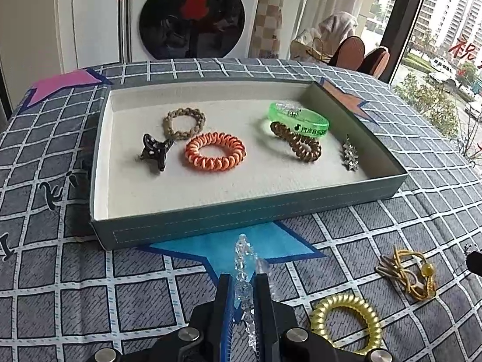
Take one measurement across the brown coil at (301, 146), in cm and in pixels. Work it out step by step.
True span: about 5.5 cm
Opposite edges: (274, 134), (320, 155)
Apparent span = sqrt((320 - 274)^2 + (155 - 134)^2) = 51 px
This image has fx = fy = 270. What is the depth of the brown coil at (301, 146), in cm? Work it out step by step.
Depth = focal length * true span / apparent span = 270 * 5.5 / 51 = 29.1 cm
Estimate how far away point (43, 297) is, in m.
0.147
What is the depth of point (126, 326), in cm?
14.9
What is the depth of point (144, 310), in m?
0.158
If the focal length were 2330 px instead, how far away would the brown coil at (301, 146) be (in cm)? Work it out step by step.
Depth = focal length * true span / apparent span = 2330 * 5.5 / 51 = 251.3 cm
